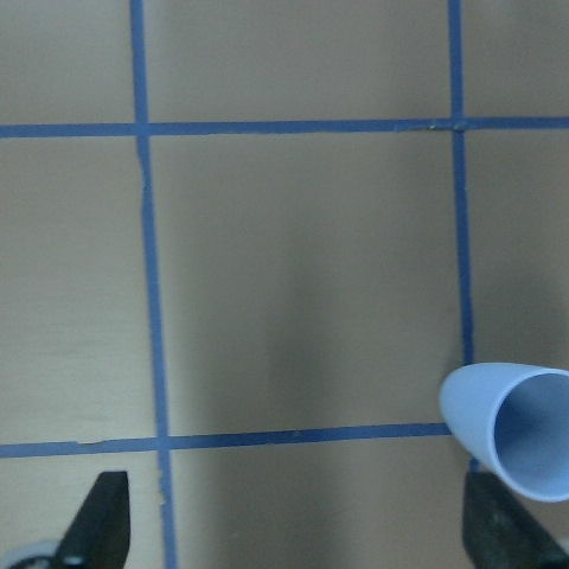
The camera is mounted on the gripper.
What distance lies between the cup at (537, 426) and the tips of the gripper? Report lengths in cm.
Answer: 31.7
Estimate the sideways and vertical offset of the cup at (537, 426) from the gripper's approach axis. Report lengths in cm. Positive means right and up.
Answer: [19.7, -7.2]
